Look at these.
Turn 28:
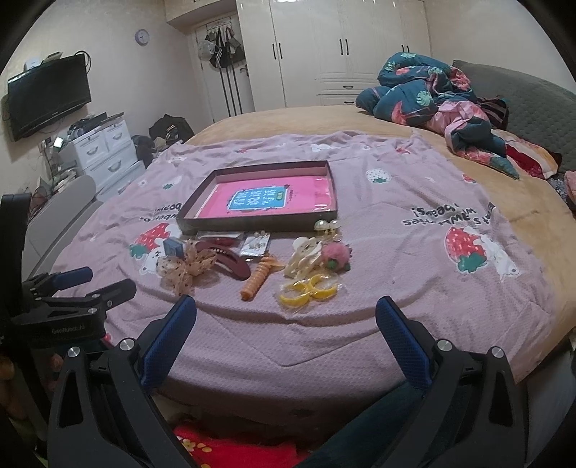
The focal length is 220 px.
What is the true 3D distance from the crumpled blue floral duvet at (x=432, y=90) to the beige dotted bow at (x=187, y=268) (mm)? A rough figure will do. 1358 mm.
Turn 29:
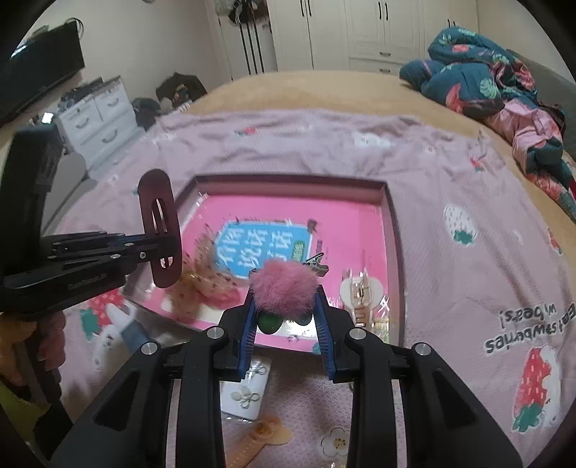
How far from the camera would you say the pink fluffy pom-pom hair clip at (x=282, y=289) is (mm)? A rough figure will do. 101 mm.
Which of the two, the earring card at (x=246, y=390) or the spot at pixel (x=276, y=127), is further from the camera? The spot at pixel (x=276, y=127).
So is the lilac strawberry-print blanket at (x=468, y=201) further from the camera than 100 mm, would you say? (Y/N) Y.
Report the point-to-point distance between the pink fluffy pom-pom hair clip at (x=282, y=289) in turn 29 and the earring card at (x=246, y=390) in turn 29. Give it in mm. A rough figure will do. 131 mm.
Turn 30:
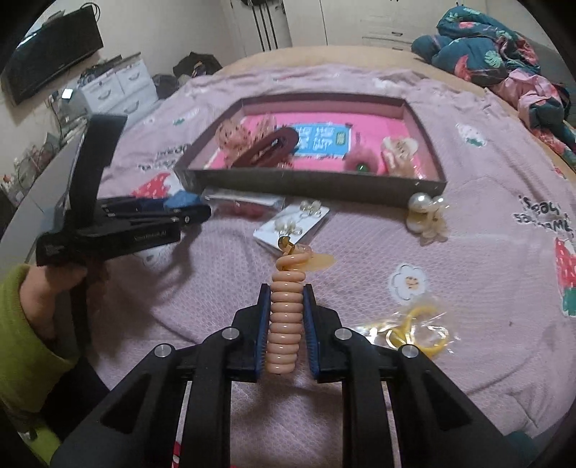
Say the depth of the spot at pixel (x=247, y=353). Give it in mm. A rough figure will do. 70 mm.
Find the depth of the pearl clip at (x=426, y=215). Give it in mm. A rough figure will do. 167 mm.
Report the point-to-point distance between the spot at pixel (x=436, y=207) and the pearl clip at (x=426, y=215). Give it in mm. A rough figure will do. 13 mm.
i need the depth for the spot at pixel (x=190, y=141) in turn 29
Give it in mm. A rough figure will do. 496 mm.
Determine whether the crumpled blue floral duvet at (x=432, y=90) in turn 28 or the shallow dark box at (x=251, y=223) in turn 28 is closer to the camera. The shallow dark box.
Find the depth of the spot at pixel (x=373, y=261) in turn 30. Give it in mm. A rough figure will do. 169 mm.
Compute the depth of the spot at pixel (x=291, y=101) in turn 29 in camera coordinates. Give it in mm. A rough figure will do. 675 mm.
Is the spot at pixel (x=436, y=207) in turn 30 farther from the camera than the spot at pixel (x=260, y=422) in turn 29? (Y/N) Y.
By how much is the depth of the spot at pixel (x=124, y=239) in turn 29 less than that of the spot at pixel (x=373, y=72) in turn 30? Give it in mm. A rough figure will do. 305 mm.
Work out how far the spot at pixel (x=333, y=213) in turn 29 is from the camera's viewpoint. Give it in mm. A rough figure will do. 298 mm.
